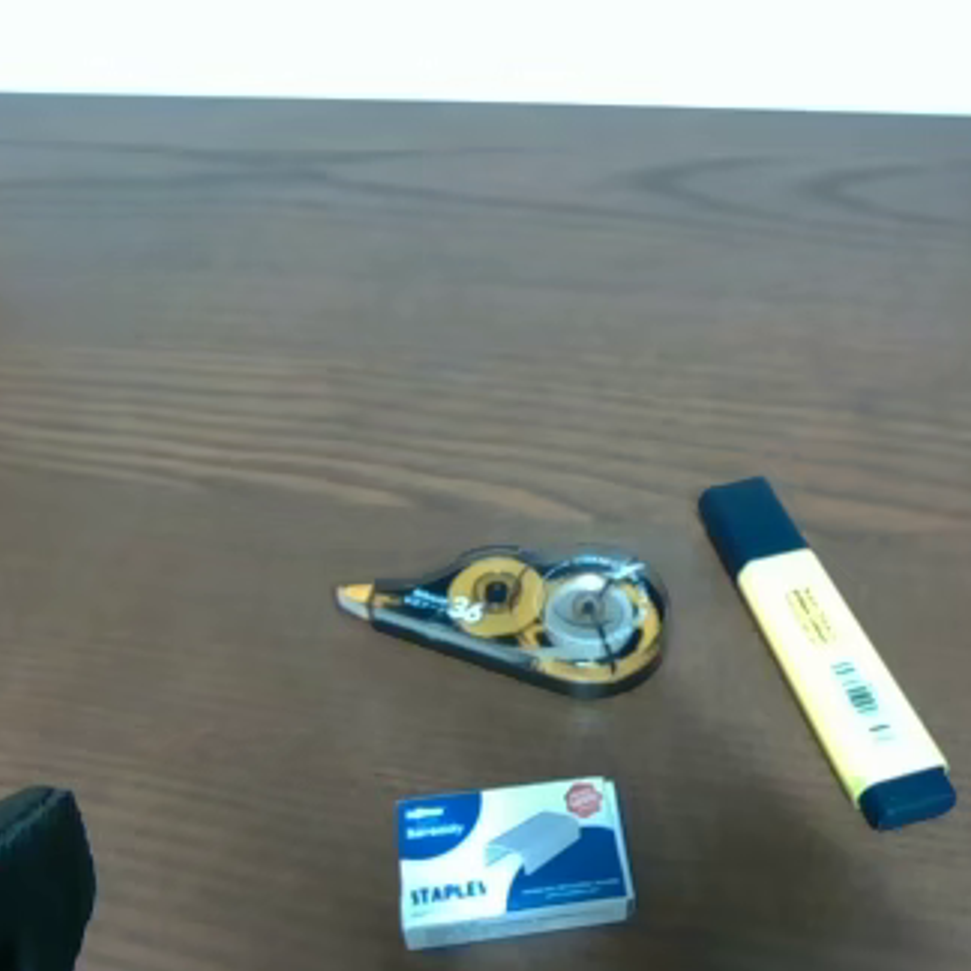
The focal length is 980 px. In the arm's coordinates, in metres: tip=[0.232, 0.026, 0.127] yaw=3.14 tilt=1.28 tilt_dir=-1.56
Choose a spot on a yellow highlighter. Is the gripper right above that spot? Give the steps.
Yellow highlighter: pixel (888, 759)
Spot straight below the gripper: below the picture
Error right in the picture ~ 0.087 m
Error up in the picture ~ 0.086 m
Picture right, in the arm's axes = (cos(yaw), sin(yaw)) = (cos(3.14), sin(3.14)) = (-1.000, 0.002)
Picture up, in the arm's axes = (-sin(yaw), cos(yaw)) = (-0.002, -1.000)
Move = error right * picture right + error up * picture up = 0.087 * (-1.000, 0.002) + 0.086 * (-0.002, -1.000) = (-0.087, -0.086) m
New position = tip + move = (0.232, 0.026) + (-0.087, -0.086) = (0.145, -0.060) m
Length of the move = sqrt((-0.087)**2 + (-0.086)**2) = 0.122 m
Lined up (within 0.02 m)? 0.122 >= 0.02, so no
